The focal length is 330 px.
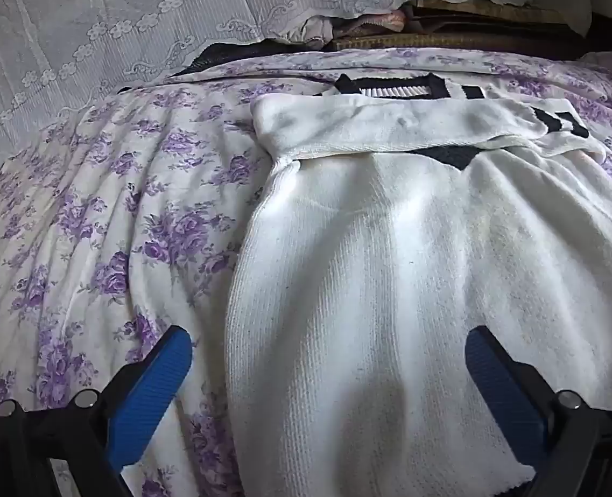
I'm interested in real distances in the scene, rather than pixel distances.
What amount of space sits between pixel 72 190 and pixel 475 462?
1.285ft

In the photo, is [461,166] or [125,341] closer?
[125,341]

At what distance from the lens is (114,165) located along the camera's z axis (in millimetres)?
322

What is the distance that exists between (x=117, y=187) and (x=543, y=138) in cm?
42.9

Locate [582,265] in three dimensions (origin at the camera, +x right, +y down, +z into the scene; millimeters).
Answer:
(174, 12, 155)

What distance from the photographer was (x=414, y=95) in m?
0.366

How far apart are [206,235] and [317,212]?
0.264 ft

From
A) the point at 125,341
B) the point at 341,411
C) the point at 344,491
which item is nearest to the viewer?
the point at 344,491

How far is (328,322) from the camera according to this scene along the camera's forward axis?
13.9 cm

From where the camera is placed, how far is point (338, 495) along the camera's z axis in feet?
0.313

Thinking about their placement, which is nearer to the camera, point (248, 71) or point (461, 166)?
point (461, 166)

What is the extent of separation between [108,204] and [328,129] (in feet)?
0.722

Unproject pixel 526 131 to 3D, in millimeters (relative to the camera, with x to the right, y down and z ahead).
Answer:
(213, -114, 255)

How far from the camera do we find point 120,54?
544 mm

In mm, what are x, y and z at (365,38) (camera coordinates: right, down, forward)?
(116, -430, 572)

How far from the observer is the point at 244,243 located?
0.193 metres

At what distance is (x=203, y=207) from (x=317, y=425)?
200 millimetres

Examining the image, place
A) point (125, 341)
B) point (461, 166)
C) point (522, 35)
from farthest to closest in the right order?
point (522, 35), point (461, 166), point (125, 341)

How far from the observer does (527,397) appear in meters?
0.061

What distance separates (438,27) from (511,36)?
196 mm

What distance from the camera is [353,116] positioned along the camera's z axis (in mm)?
312

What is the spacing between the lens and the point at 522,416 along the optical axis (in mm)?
61

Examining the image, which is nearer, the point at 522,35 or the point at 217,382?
the point at 217,382
